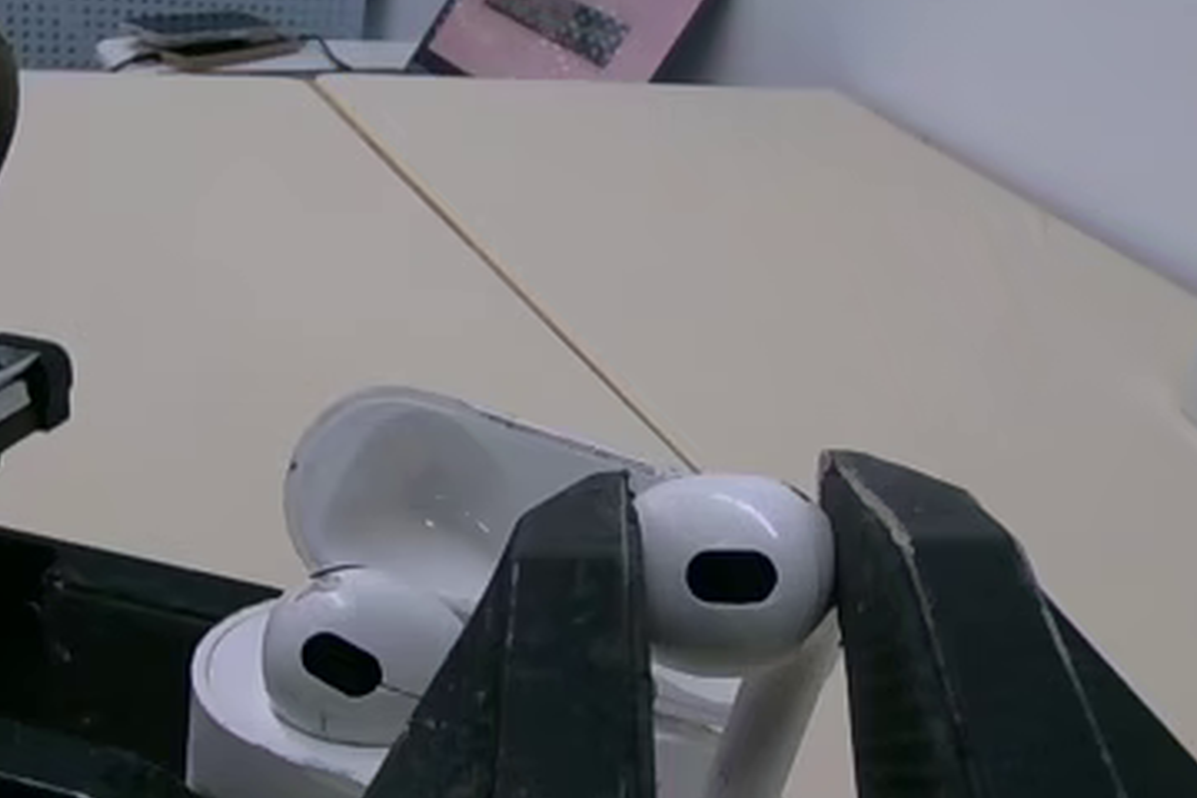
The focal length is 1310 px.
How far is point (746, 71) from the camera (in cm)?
97.6
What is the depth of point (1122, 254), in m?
0.74
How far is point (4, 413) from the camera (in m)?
0.17
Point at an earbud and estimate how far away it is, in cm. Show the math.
Location: (360, 640)
Edges: (309, 732), (387, 577)
Apparent size = sqrt((387 - 309)^2 + (732 - 577)^2) = 174 px
Physical size: about 1.4 cm
Distance = focal length * physical size / apparent size = 1310 * 1.4 / 174 = 10.5 cm
